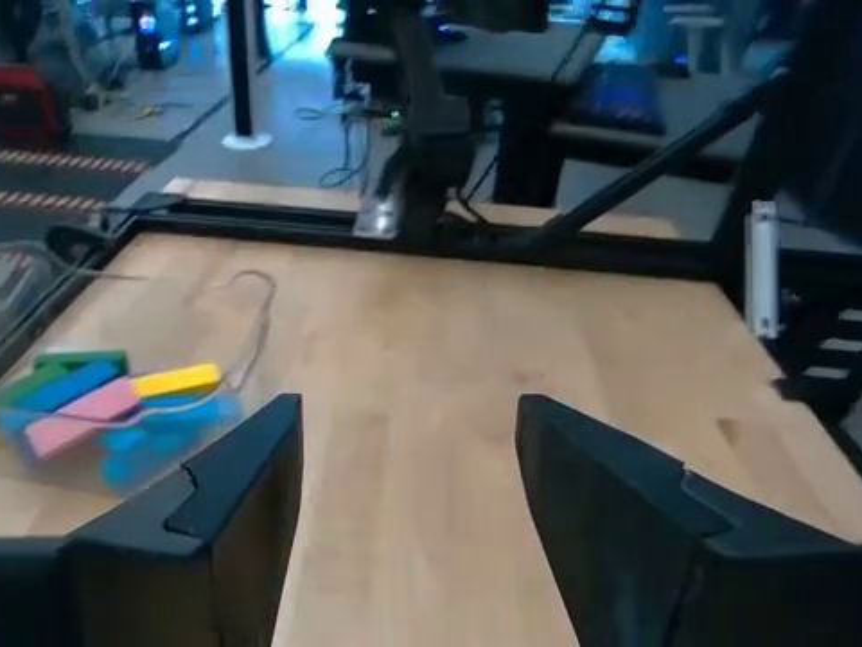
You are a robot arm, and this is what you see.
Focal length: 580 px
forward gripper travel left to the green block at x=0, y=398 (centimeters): 30.6
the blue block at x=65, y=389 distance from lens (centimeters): 45.5
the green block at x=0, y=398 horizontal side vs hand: left
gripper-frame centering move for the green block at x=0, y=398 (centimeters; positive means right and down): [-28.6, 14.7]
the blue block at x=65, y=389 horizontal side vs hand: left
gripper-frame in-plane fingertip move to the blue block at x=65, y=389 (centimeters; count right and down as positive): [-23.8, 14.4]
